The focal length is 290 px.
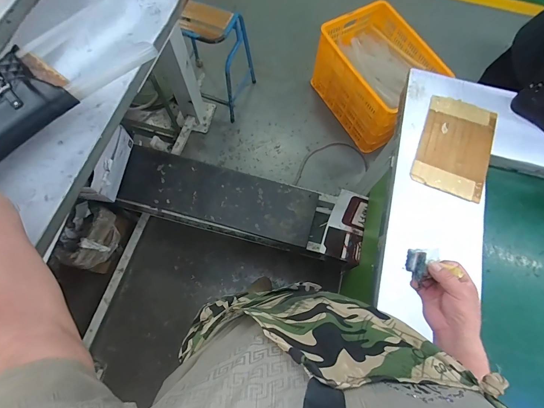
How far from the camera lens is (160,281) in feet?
4.89

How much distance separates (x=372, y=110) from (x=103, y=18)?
1257 millimetres

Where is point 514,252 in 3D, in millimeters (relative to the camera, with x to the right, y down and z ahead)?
(678, 136, 805)

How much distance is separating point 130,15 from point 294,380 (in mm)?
772

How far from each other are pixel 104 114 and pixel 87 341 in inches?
46.57

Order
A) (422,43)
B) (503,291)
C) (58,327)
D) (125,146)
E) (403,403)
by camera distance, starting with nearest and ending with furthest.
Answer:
1. (403,403)
2. (58,327)
3. (503,291)
4. (125,146)
5. (422,43)

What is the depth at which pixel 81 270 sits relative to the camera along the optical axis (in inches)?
53.07

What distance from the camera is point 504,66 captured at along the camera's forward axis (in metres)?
1.18

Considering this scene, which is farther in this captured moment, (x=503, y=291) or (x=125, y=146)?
(x=125, y=146)

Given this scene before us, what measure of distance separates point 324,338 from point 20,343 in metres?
0.29

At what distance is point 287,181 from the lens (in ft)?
5.59

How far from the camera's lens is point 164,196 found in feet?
4.23

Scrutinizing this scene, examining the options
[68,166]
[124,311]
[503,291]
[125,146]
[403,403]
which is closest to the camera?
[403,403]

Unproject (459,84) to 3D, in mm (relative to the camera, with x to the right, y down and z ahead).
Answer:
(603, -382, 951)

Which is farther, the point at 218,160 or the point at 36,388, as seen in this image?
the point at 218,160

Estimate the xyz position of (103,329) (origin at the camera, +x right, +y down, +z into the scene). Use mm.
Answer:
(-786, 588, 1364)

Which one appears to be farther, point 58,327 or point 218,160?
point 218,160

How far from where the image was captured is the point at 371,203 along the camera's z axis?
1.20 m

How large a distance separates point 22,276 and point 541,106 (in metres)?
1.21

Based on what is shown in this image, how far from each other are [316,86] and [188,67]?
0.82 metres

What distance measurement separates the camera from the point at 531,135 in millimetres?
914

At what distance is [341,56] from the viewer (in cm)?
151.1

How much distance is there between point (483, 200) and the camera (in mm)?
797
